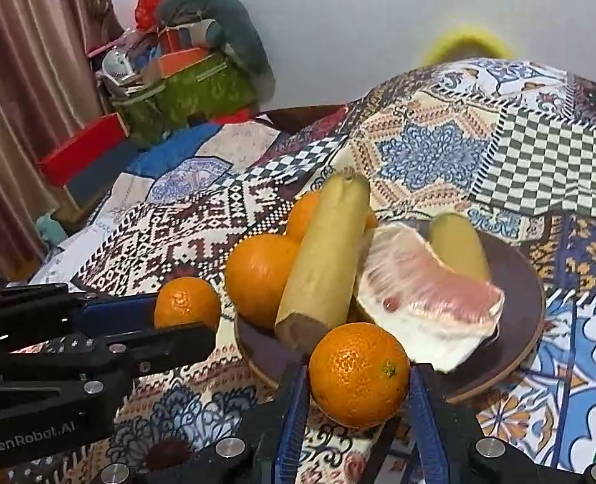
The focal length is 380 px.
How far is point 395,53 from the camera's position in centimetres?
131.6

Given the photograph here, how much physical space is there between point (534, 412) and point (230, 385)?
0.573 ft

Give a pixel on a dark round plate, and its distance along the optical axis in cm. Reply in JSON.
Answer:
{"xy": [523, 281], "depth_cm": 20.6}

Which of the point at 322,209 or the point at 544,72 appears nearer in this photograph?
the point at 322,209

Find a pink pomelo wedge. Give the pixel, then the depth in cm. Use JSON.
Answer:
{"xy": [429, 300], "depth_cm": 17.2}

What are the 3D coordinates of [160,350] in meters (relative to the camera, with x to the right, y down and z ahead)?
(-0.056, 0.041, 0.144)

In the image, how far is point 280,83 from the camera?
1677 mm

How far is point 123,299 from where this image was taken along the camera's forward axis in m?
0.182

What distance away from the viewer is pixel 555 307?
198 millimetres

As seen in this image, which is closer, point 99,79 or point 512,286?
point 512,286

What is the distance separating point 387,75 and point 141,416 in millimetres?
1477

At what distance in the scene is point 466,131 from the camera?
1.391 ft

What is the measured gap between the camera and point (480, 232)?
0.860 ft

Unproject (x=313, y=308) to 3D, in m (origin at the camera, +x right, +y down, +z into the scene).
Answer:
(0.007, 0.031, 0.177)

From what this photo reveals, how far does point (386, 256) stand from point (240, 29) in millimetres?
1587

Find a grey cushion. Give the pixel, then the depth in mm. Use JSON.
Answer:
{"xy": [237, 21], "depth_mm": 1444}

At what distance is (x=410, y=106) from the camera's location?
0.458 meters

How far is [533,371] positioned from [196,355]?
0.563ft

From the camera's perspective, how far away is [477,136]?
0.418 metres

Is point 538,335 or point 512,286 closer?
point 538,335
